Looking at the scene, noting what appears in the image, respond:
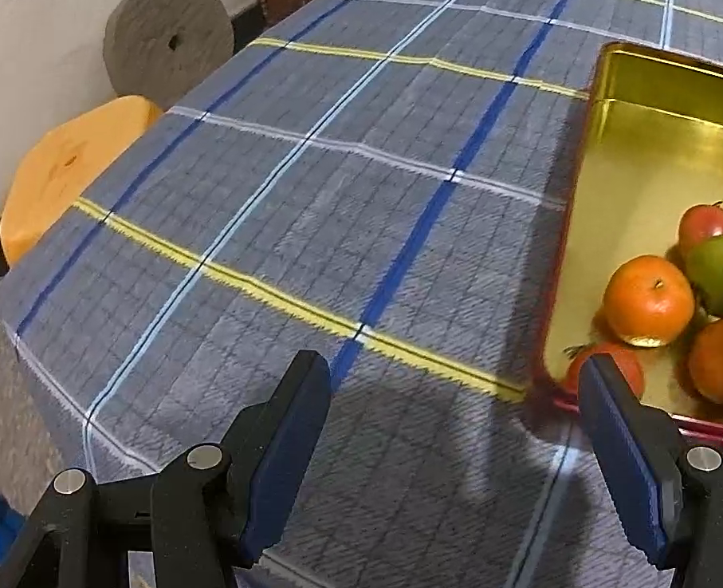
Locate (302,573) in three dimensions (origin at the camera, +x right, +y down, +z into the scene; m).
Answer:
(-0.027, 0.108, 0.168)

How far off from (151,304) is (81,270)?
73 mm

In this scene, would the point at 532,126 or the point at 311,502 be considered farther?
the point at 532,126

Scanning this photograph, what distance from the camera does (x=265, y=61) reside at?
38.3 cm

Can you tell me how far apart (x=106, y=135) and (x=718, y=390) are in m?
0.794

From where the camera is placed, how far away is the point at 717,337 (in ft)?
0.521

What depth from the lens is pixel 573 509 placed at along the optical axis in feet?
0.538

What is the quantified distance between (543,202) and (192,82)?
150.6cm

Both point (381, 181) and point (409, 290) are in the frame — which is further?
point (381, 181)

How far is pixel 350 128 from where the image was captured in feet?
1.013

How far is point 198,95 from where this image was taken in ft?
1.221

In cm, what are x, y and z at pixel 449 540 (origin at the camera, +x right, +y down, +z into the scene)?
(2.9, 9.4, 16.6)

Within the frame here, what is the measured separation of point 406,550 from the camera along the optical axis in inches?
6.56

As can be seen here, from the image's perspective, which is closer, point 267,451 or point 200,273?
point 267,451

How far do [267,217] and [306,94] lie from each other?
0.123 m

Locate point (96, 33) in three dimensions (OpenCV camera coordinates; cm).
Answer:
(-84.4, -73.2, 117.2)

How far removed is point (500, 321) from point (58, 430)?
24.0cm

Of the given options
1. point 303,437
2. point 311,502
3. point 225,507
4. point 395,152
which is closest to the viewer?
point 225,507

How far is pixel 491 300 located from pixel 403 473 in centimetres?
8.9

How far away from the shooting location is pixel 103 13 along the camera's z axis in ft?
3.788

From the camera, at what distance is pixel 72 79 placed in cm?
118.4

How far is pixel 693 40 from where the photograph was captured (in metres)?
0.317

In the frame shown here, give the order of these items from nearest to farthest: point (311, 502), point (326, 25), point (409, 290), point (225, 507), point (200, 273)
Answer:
point (225, 507)
point (311, 502)
point (409, 290)
point (200, 273)
point (326, 25)
